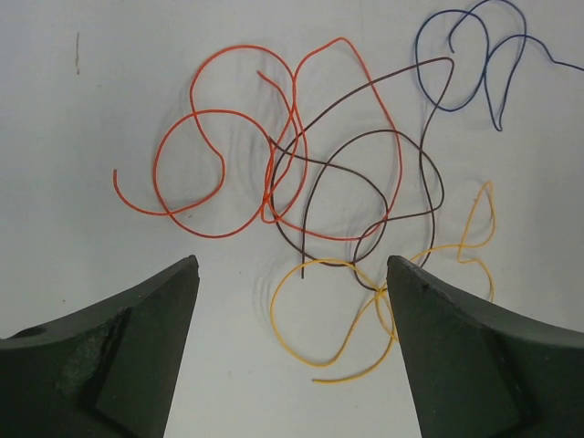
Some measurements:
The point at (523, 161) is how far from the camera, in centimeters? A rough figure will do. About 35 cm.
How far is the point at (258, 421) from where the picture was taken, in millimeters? About 279 mm.
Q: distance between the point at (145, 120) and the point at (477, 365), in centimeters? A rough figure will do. About 23 cm.
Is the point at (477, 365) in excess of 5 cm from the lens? Yes.
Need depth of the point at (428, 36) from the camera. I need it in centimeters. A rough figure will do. About 30 cm.
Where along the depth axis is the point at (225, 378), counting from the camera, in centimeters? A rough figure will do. About 27 cm.
